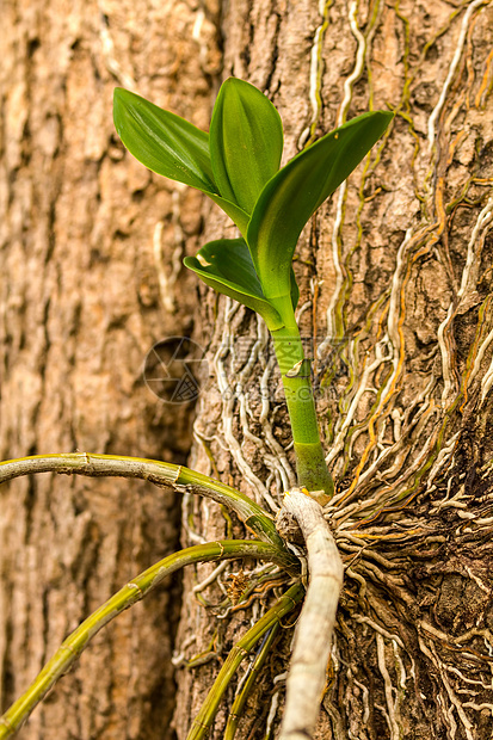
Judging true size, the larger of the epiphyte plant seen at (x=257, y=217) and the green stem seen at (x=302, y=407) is the epiphyte plant.
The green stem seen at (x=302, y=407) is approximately 0.9 cm in width.
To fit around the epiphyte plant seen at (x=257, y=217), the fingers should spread 7.7 cm.
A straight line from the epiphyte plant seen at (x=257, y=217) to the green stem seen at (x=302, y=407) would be 6.5 cm long.
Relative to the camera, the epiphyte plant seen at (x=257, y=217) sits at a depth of 21.5 cm.
